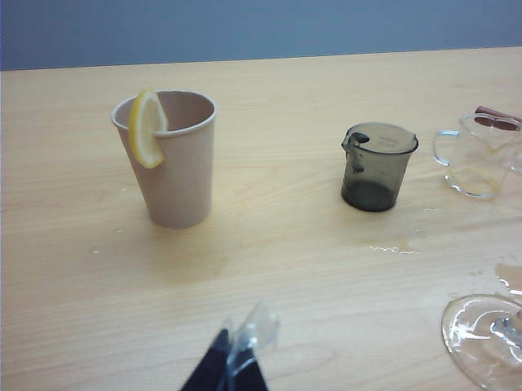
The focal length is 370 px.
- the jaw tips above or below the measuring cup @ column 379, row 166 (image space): below
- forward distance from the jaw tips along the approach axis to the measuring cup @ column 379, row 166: 21 cm
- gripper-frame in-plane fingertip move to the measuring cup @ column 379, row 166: 10 cm to the right, then 5 cm down
